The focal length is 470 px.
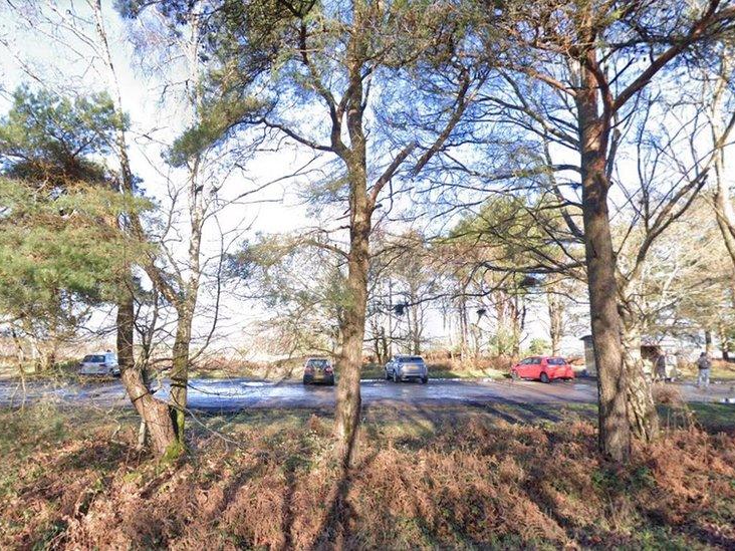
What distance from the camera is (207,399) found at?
16142mm

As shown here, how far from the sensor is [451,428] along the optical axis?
10085 millimetres

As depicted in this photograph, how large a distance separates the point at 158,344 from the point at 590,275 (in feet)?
21.9

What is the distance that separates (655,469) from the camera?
6391 mm

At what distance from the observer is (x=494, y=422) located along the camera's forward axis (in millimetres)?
10947

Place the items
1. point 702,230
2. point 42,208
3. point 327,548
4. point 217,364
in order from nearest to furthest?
point 327,548 → point 42,208 → point 217,364 → point 702,230

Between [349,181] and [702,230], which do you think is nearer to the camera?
[349,181]

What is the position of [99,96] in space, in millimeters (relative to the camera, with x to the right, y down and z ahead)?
(-3975, -2663, 7219)

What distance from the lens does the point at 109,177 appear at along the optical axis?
7.32m

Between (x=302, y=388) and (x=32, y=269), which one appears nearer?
(x=32, y=269)

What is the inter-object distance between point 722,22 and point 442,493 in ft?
22.1

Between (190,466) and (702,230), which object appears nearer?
(190,466)

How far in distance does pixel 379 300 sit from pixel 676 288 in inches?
623

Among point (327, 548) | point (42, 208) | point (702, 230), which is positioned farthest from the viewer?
point (702, 230)

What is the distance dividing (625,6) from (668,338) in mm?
21694

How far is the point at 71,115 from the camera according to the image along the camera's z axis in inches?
269

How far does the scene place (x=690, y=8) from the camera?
5.80 m

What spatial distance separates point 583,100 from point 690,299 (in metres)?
18.0

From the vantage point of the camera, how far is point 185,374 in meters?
7.24

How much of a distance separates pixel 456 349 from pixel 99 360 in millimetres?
28644

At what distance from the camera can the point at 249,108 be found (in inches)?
329

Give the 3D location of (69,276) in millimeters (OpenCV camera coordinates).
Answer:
(-3394, 13, 5554)

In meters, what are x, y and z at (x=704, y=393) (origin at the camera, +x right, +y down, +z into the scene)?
(12.33, 4.34, 16.72)
